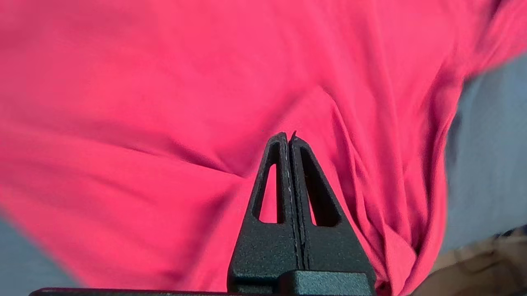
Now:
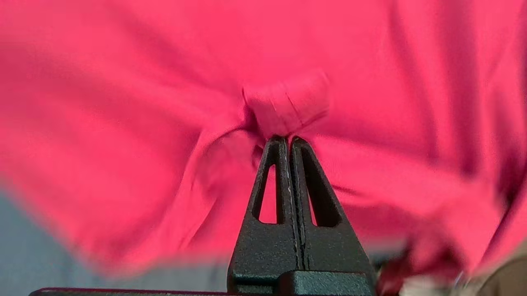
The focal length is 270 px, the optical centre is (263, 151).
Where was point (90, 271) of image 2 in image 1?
out of view
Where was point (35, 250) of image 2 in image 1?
out of view
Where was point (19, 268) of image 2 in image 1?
out of view
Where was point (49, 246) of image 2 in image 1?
out of view
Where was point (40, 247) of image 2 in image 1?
out of view
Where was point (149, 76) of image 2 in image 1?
[185, 176]
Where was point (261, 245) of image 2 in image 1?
on the gripper
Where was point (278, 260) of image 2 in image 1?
on the gripper
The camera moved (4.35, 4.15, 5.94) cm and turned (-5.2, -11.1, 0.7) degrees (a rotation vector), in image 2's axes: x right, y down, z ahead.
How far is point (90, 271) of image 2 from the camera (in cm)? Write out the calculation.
In image 1: out of view, so can't triangulate
Depth by eye ≈ 17.1 cm
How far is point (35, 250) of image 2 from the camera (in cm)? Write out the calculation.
In image 1: out of view, so can't triangulate
Depth by eye ≈ 16.8 cm
